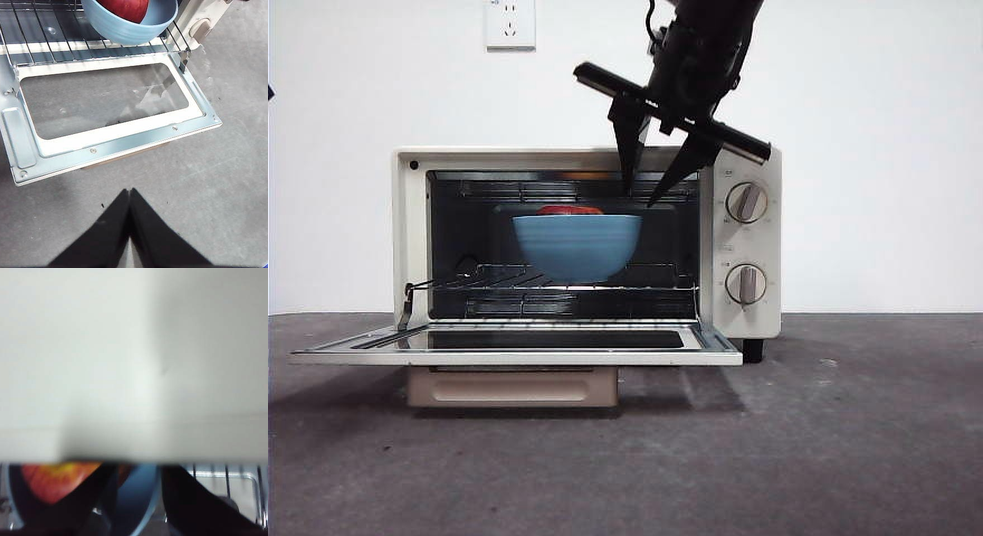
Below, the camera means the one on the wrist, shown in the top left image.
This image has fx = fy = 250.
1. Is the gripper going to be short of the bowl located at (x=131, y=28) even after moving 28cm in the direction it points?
No
